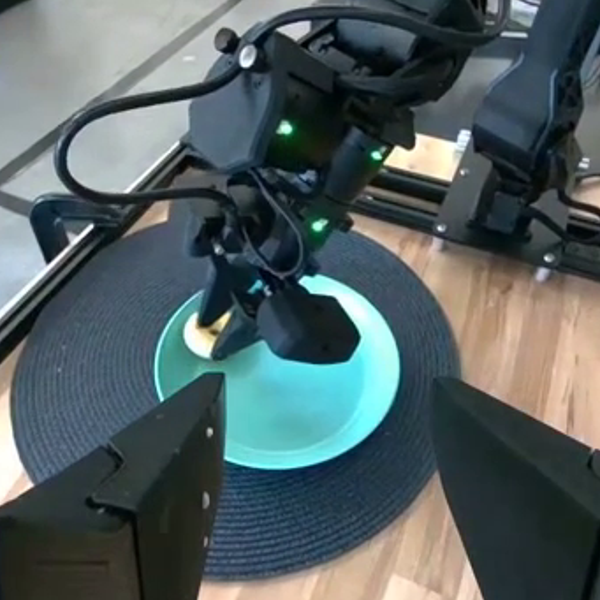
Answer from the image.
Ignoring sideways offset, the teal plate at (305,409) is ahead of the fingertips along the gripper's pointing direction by 12.5 in.
